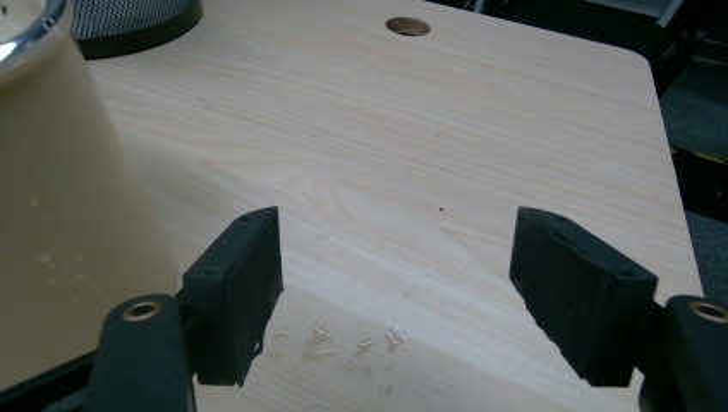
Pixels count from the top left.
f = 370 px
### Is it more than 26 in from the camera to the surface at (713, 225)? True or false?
True.

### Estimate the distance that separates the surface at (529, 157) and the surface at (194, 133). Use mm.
Approx. 239 mm.

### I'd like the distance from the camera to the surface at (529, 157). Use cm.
Approx. 27.0 cm.

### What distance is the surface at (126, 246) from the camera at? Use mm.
Approx. 136 mm.

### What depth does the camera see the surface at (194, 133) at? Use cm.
Approx. 25.9 cm.

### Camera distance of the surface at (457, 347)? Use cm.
Approx. 17.3 cm.

